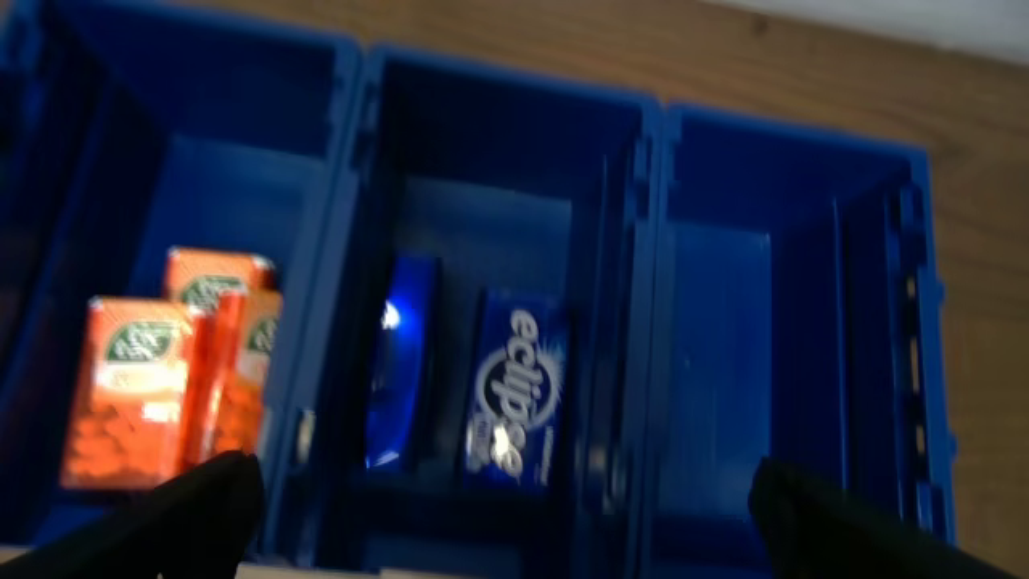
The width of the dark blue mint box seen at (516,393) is 3.6 centimetres.
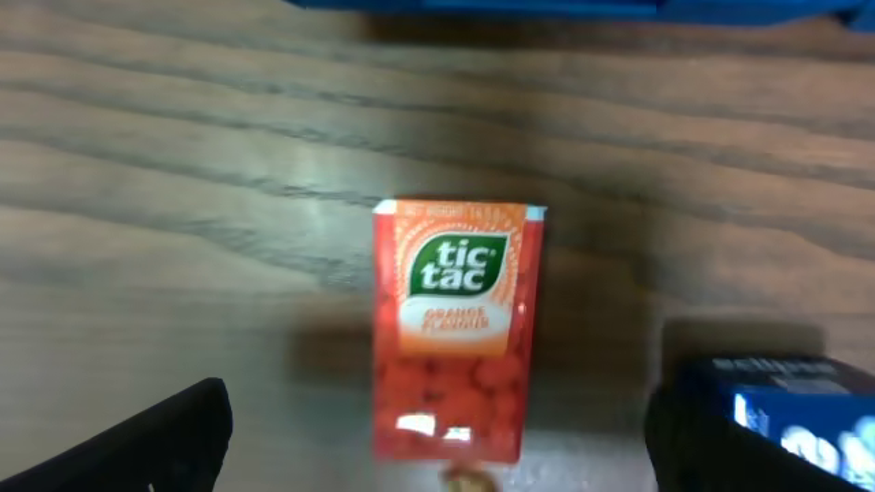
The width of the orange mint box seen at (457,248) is 3.8 centimetres.
